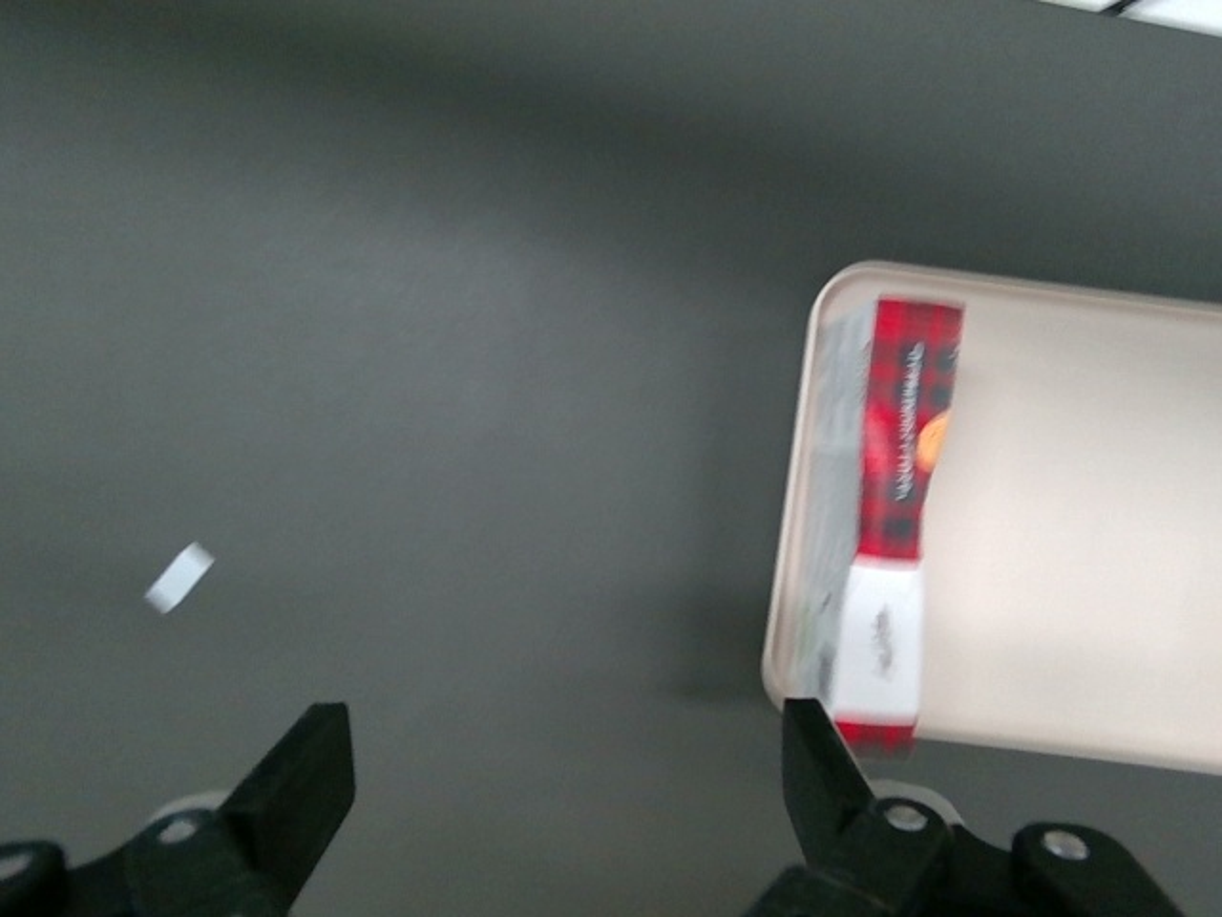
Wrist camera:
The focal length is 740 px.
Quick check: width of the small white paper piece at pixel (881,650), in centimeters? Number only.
3.8
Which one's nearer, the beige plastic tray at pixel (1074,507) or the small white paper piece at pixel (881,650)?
small white paper piece
